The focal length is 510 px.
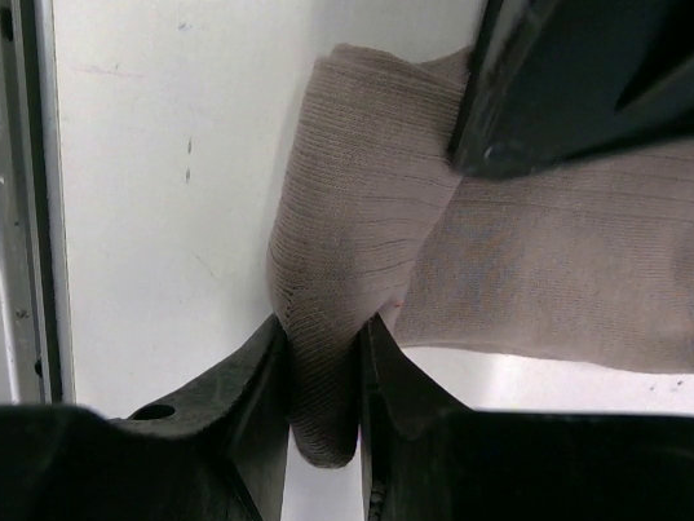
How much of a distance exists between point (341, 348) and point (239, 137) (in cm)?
6.1

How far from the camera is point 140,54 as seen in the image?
125mm

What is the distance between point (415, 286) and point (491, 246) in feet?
0.08

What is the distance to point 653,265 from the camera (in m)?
0.15

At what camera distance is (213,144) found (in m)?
0.14

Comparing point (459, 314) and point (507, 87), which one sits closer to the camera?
point (507, 87)

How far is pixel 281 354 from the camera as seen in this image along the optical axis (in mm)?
119

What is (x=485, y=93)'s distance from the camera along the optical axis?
8.8 centimetres

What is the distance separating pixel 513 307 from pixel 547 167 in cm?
5.9

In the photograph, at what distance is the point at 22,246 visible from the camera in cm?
14.3

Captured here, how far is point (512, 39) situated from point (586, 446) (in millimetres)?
59

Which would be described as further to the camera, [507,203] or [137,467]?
[507,203]

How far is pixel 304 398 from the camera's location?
0.13m

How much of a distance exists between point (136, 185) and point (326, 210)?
0.181ft

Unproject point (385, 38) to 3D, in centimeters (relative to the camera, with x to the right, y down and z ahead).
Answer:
(1.0, -5.6, 12.7)

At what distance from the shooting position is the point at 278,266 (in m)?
0.13

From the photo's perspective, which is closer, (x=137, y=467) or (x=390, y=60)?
(x=137, y=467)

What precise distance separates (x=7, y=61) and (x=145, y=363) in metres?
0.09

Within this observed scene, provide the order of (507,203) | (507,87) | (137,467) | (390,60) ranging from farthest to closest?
(507,203) → (390,60) → (507,87) → (137,467)

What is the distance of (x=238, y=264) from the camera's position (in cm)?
14.9

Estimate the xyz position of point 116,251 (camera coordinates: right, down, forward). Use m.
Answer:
(-0.066, -0.003, 0.145)

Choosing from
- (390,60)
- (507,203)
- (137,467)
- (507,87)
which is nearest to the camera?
(137,467)

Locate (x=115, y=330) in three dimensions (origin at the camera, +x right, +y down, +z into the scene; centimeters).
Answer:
(-7.1, 2.1, 15.5)
